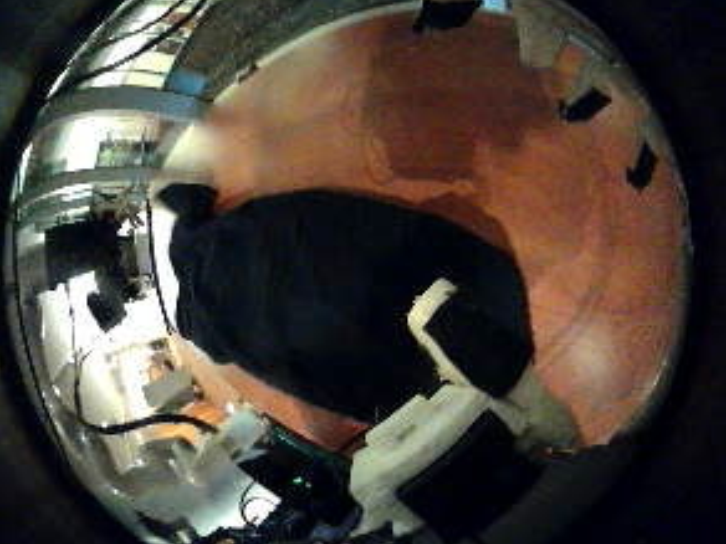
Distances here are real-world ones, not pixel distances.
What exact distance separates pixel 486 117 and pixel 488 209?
6.9cm

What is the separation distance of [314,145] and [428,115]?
0.339ft

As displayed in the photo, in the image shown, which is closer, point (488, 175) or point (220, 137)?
point (488, 175)

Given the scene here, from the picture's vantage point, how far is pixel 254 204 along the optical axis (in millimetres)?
171

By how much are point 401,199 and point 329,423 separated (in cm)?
30.5

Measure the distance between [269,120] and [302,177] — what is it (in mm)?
97

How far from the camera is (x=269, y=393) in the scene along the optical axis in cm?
27.8

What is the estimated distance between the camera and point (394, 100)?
11.4cm

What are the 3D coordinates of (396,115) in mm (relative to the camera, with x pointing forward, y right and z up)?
(117, 29, 121)

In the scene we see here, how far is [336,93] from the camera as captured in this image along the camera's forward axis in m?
0.127

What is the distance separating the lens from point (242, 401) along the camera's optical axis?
46.1cm

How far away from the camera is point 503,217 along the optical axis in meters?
0.108

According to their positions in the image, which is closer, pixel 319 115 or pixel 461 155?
pixel 461 155

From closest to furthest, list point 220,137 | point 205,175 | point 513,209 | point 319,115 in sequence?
point 513,209 < point 319,115 < point 220,137 < point 205,175

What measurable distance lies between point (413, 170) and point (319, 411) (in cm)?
31.3

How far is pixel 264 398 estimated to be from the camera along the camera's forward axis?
29.3cm

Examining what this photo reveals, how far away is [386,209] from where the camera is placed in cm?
12.6

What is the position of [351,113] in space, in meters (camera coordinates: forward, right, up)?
(0.128, -0.007, 0.136)

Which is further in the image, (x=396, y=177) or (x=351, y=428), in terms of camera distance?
(x=351, y=428)

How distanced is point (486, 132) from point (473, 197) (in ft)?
0.164

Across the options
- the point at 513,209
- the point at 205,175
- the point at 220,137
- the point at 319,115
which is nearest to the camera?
the point at 513,209

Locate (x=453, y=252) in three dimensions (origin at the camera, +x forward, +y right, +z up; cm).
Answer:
(11.7, 6.0, 1.2)

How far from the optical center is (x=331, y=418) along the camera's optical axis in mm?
224
